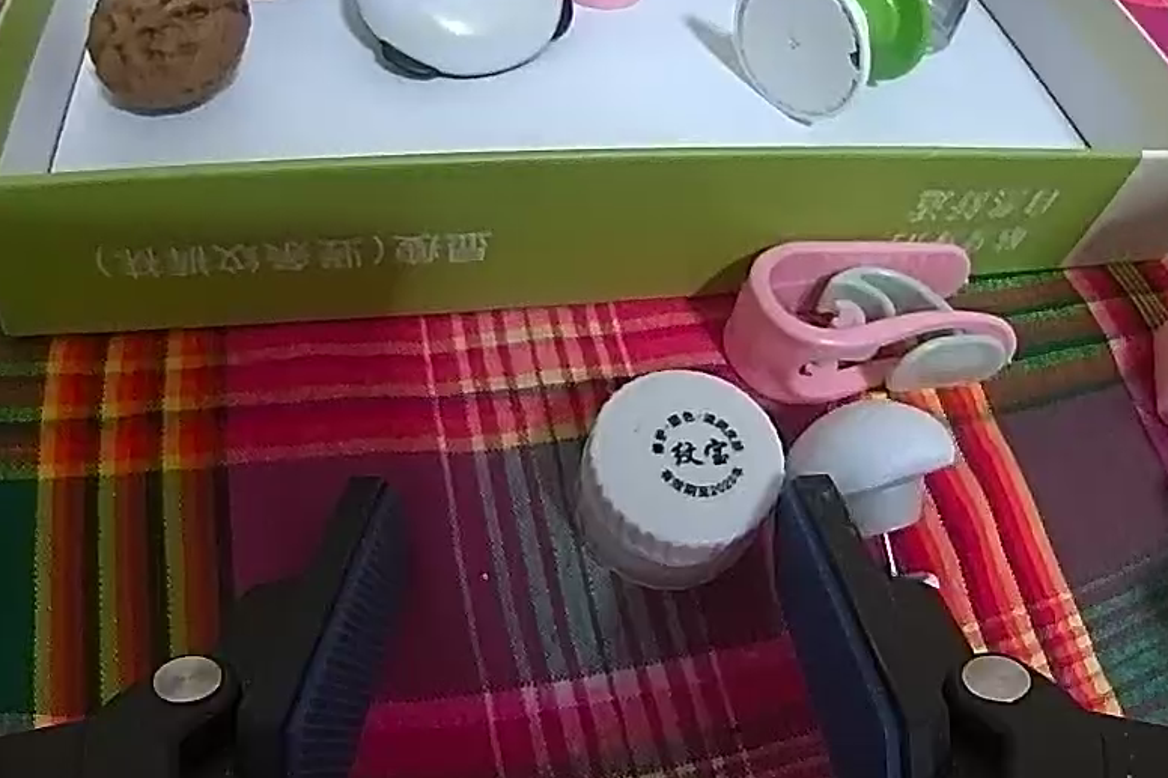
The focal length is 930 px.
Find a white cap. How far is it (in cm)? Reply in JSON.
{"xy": [681, 471], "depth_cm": 11.9}
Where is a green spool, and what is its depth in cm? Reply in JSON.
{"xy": [827, 17], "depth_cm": 17.6}
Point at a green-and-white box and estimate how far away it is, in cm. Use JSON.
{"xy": [349, 253], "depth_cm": 13.1}
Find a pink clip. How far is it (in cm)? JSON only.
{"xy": [869, 318], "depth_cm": 15.1}
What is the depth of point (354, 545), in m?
0.101
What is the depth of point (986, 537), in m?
0.138
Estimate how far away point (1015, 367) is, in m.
0.161
